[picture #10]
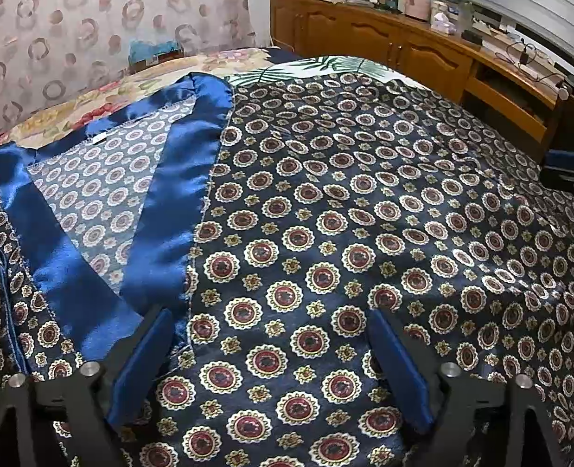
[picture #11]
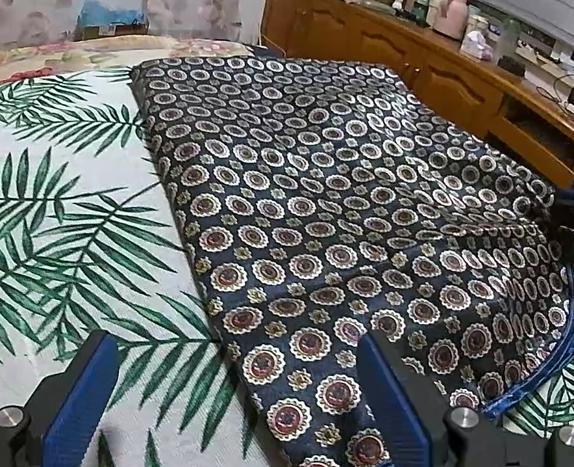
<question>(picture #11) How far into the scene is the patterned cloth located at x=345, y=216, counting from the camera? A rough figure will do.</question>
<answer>Around 234 mm</answer>
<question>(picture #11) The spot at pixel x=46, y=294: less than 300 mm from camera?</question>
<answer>Yes</answer>
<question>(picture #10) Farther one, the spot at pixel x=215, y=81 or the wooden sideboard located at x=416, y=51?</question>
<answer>The wooden sideboard located at x=416, y=51</answer>
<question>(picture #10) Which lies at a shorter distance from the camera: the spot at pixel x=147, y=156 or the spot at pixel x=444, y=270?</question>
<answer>The spot at pixel x=444, y=270</answer>
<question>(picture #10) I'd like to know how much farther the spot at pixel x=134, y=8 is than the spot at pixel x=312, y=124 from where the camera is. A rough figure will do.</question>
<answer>Around 932 mm</answer>
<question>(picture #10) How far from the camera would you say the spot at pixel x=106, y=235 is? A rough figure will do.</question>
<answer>Around 142 mm</answer>
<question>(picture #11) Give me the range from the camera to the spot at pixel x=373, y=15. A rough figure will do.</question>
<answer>Around 1479 mm</answer>
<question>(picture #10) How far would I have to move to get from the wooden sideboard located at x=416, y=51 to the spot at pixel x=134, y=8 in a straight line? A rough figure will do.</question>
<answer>Around 1588 mm</answer>
